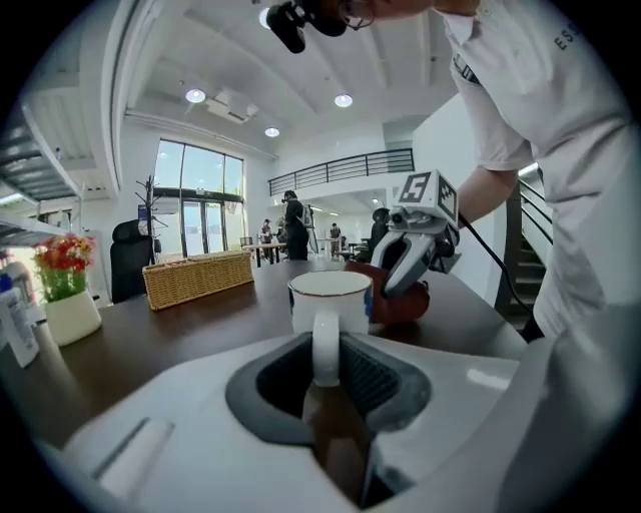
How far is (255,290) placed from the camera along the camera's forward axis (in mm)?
391

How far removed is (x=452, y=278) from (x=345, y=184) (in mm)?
5187

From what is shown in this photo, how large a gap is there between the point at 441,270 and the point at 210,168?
6.82m

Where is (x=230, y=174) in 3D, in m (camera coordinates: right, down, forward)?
(-3.630, -3.312, 5.036)

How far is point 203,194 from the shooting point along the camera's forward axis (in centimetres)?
433.6

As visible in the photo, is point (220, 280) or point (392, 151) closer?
point (220, 280)

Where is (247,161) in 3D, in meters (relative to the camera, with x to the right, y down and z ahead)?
(-3.112, -4.043, 5.344)

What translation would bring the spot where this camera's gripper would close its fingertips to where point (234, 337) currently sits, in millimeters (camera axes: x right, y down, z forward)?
(-136, 63, 78)

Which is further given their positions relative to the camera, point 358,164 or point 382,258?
point 358,164

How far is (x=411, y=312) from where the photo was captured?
184 mm

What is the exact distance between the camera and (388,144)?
394.0cm

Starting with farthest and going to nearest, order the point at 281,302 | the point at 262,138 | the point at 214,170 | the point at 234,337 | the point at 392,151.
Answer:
1. the point at 262,138
2. the point at 214,170
3. the point at 392,151
4. the point at 281,302
5. the point at 234,337

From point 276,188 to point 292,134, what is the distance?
2.51 m

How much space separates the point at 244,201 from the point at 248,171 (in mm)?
1323

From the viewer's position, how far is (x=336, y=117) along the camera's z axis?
4.27m

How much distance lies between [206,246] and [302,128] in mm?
5989

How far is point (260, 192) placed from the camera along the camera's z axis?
602.5cm

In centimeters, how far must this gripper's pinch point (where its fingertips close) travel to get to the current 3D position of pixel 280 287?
32.9

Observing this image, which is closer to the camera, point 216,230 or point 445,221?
point 445,221

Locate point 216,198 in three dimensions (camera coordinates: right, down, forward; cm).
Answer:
(-393.2, -220.7, 477.0)

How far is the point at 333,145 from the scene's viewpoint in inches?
188.11

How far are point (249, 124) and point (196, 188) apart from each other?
3084 mm

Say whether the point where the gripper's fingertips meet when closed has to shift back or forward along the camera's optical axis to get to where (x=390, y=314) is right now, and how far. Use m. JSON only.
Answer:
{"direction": "forward", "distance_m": 0.073}

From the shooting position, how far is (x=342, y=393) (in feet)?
0.35

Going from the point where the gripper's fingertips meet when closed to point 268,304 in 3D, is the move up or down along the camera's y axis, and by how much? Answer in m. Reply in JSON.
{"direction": "down", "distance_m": 0.046}

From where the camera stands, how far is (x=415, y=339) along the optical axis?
16.6 cm

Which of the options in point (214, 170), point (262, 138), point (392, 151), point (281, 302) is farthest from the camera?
point (262, 138)
